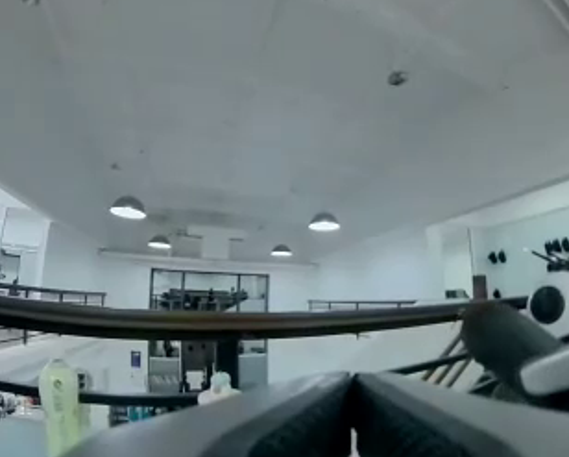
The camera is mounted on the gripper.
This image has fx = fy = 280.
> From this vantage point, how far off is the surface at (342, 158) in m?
4.71
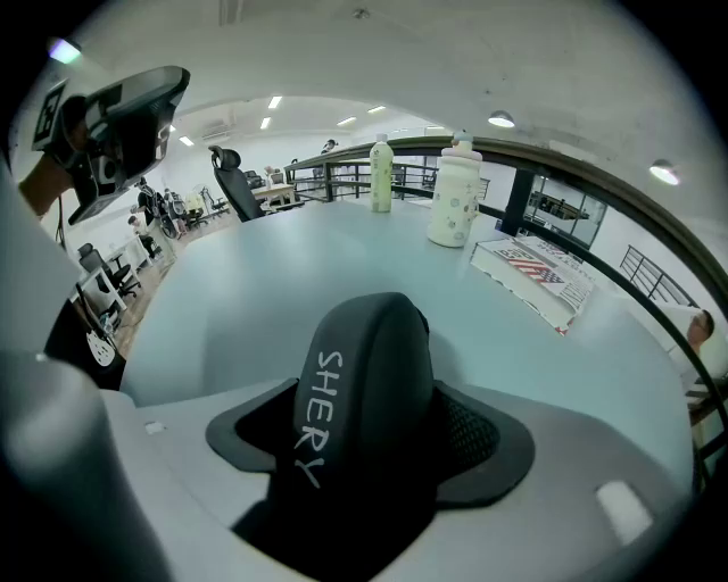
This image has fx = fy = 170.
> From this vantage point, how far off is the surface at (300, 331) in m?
0.16
